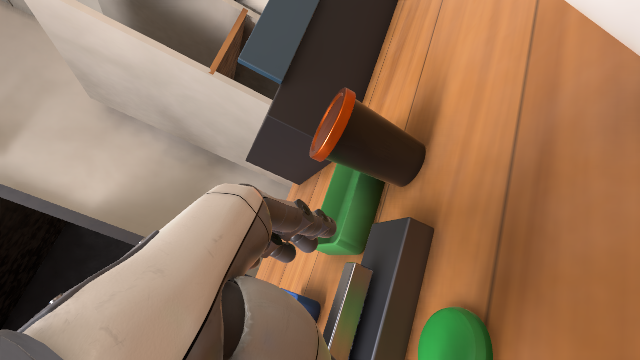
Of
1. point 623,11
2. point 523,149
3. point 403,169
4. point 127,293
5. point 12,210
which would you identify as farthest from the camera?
point 12,210

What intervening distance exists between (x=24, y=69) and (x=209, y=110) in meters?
1.216

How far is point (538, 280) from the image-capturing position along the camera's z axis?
5.68 inches

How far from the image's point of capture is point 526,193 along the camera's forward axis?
0.169 m

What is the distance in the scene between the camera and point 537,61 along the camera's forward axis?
0.668ft

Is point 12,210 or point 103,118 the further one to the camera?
point 103,118

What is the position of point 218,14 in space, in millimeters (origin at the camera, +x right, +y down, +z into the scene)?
(-385, -628, 1265)

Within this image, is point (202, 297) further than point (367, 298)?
No

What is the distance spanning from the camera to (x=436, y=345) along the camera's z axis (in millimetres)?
168

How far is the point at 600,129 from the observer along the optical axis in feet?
0.484

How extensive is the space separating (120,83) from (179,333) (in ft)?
5.412

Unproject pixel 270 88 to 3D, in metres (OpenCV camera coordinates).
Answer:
(-0.240, -0.445, 1.620)

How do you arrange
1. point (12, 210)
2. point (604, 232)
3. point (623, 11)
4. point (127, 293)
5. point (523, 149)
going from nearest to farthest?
point (127, 293), point (623, 11), point (604, 232), point (523, 149), point (12, 210)

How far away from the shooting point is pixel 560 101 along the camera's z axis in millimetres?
174

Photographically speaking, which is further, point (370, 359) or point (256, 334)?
point (370, 359)

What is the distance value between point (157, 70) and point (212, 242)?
130.9 cm

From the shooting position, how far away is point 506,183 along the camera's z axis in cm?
18.5

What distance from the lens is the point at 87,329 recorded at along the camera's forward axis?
0.065 metres

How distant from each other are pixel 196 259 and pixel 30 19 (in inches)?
98.44

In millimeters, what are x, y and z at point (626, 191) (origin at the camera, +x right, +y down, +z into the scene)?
(117, 4, 127)

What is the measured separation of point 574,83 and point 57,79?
2.314 metres

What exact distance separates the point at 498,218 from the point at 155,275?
168mm

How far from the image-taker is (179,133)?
5.824 feet
